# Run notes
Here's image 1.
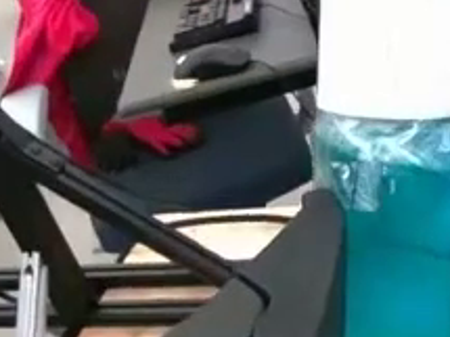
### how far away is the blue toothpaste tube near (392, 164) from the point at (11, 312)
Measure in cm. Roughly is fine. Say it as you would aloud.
Seventy-seven centimetres.

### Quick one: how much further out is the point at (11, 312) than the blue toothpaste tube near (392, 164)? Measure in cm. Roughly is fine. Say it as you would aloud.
Seventy-one centimetres.

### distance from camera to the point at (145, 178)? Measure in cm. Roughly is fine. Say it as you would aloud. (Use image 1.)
One hundred fifty-seven centimetres.

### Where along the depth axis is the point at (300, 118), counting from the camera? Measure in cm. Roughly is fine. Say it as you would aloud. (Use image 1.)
One hundred fifty-seven centimetres.

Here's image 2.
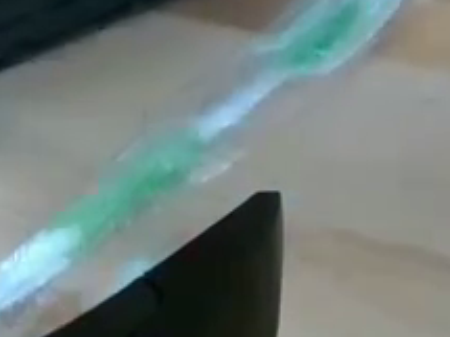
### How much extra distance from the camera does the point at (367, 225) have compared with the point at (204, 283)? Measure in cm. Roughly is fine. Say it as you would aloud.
Nine centimetres.

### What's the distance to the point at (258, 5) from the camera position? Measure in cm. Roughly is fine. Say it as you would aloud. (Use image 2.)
Sixteen centimetres.

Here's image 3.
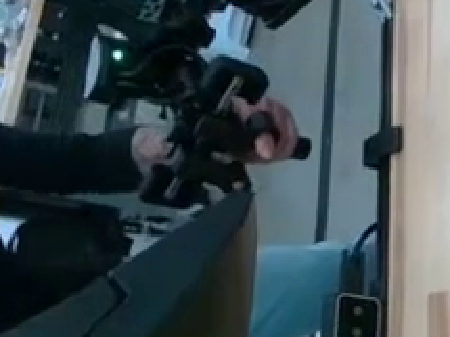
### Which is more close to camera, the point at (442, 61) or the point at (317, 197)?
The point at (442, 61).

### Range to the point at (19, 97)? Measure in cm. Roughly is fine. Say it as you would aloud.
Three hundred twenty-five centimetres.

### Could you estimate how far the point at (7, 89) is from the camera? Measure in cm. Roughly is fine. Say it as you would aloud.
Three hundred twenty-four centimetres.

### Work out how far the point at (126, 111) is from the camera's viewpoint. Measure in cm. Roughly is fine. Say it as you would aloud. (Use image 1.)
One hundred five centimetres.

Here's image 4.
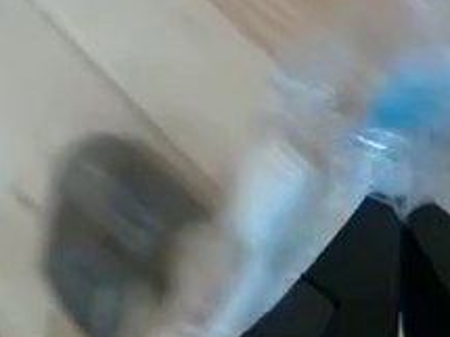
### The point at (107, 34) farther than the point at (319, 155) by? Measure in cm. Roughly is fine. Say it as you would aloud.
Three centimetres.

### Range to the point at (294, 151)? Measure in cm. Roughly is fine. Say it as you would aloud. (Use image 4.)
Seventeen centimetres.

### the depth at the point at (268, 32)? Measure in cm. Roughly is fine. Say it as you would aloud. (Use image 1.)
One hundred ten centimetres.

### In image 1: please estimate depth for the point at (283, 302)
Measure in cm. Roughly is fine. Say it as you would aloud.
Seven centimetres.

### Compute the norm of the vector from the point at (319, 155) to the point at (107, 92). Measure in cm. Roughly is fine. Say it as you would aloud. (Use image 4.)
Seven centimetres.

